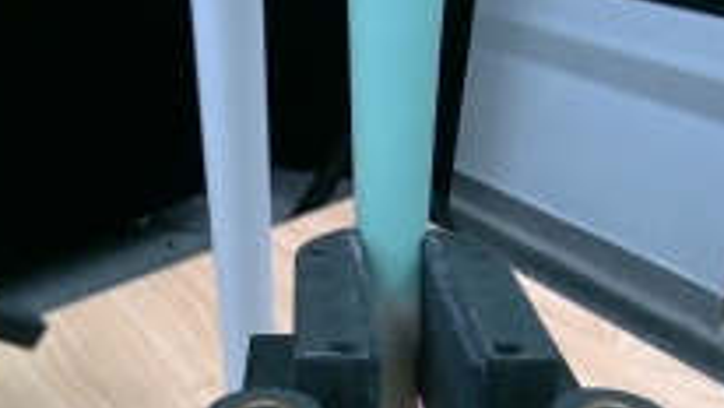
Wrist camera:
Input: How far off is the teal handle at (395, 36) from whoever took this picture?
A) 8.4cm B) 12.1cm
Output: A) 8.4cm
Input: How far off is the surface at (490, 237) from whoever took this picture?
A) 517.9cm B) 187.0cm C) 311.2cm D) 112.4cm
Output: B) 187.0cm
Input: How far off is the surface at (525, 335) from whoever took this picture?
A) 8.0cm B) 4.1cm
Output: A) 8.0cm
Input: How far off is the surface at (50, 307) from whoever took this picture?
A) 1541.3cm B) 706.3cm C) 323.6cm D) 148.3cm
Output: D) 148.3cm
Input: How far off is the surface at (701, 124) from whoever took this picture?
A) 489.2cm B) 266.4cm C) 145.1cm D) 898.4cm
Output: C) 145.1cm
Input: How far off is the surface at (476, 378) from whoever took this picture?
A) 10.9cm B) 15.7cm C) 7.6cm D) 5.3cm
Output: C) 7.6cm
